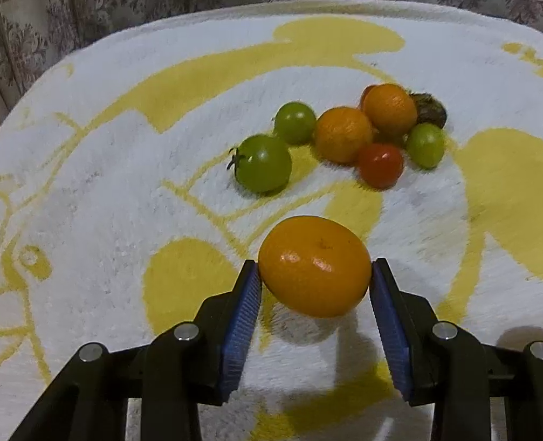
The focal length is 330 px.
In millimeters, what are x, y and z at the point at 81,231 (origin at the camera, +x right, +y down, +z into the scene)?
(-125, 10, 192)

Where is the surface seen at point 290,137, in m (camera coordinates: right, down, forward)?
(0.013, -0.057, 0.222)

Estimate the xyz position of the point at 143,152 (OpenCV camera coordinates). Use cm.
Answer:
(-9.5, -4.8, 22.9)

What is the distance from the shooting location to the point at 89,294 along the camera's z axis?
0.167m

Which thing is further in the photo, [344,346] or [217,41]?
[217,41]

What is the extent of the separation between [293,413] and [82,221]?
0.557 feet

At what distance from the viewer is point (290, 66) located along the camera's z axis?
0.287 m

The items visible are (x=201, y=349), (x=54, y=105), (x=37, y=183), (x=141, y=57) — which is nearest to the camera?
(x=201, y=349)

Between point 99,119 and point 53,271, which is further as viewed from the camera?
point 99,119

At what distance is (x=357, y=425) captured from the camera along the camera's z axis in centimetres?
12.3

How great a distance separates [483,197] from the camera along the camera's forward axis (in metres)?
0.186

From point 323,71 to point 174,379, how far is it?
281 mm

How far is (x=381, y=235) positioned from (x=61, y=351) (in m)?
0.193

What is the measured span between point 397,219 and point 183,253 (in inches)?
4.90

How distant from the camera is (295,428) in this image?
4.94 inches

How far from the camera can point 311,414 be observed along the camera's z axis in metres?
0.129

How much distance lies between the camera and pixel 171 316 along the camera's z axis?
159 millimetres

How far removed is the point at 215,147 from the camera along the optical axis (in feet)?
0.752

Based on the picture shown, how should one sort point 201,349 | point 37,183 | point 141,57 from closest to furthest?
1. point 201,349
2. point 37,183
3. point 141,57

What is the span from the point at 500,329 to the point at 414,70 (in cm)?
25.2

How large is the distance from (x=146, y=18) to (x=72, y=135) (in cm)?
32.0

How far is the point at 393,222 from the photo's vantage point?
0.184m

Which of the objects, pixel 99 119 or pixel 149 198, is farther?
pixel 99 119
